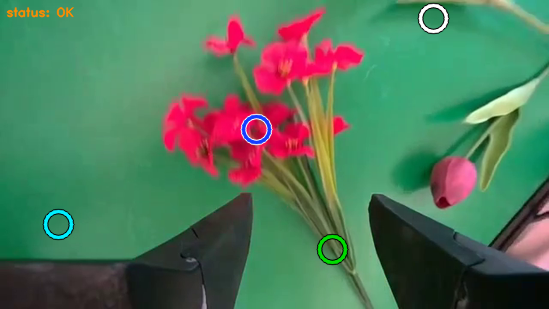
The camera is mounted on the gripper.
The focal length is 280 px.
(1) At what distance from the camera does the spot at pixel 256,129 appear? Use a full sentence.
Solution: In camera coordinates, the spot at pixel 256,129 has a depth of 18.1 centimeters.
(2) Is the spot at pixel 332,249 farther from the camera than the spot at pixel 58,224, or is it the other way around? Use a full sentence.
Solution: For the spot at pixel 332,249 versus the spot at pixel 58,224, the deeper object is the spot at pixel 332,249.
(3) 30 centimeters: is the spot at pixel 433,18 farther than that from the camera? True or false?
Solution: False
